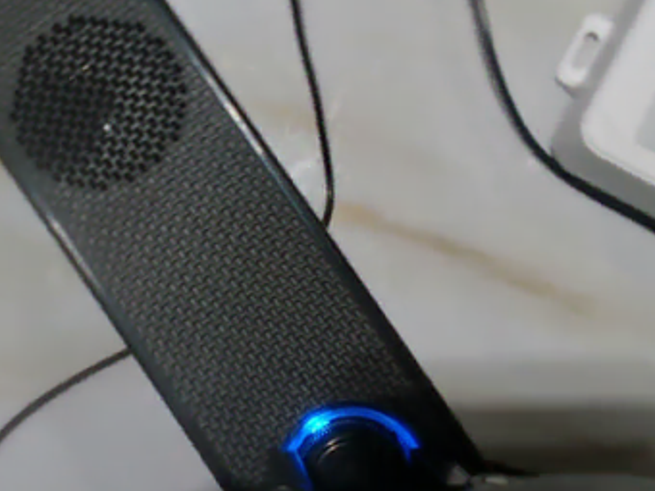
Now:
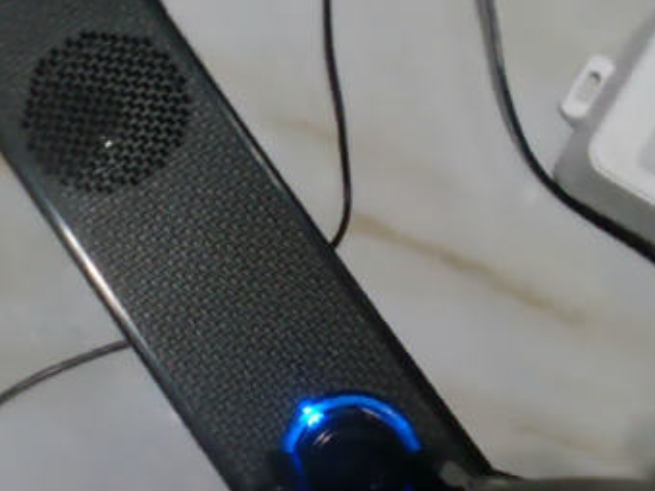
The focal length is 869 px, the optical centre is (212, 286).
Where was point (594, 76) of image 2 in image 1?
[591, 36]
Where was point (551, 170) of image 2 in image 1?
[549, 145]
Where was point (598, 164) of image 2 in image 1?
[593, 145]
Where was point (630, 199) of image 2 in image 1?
[630, 177]
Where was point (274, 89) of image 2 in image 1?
[250, 74]
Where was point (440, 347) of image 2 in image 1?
[432, 338]
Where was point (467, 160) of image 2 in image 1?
[457, 139]
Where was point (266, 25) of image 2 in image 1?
[240, 6]
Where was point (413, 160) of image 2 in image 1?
[399, 142]
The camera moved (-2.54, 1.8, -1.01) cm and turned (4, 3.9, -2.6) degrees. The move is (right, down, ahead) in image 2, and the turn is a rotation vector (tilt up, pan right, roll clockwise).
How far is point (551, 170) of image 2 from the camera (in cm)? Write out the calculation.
Match in image 1: (549, 145)
Lens distortion: small
Without the rotation = (549, 145) rotated by (-4, -3.9, 2.6) degrees = (485, 223)
Disparity in x = 485 - 551 = -66 px
Pixels from centre = 485 - 212 = 273 px
Depth = (focal length * move right - pixels from centre * move ahead) / disparity = (869 * (-2.54) - 273 * (-1.01)) / (-66) = (-2207.26 - (-275.73)) / (-66) = -1931.53 / (-66) = 29.3 cm
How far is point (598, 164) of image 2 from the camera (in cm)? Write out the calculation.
Match in image 1: (593, 145)
Lens distortion: small
Without the rotation = (593, 145) rotated by (-4, -3.9, 2.6) degrees = (526, 225)
Disparity in x = 526 - 598 = -72 px
Pixels from centre = 526 - 212 = 314 px
Depth = (focal length * move right - pixels from centre * move ahead) / disparity = (869 * (-2.54) - 314 * (-1.01)) / (-72) = (-2207.26 - (-317.14)) / (-72) = -1890.12 / (-72) = 26.3 cm
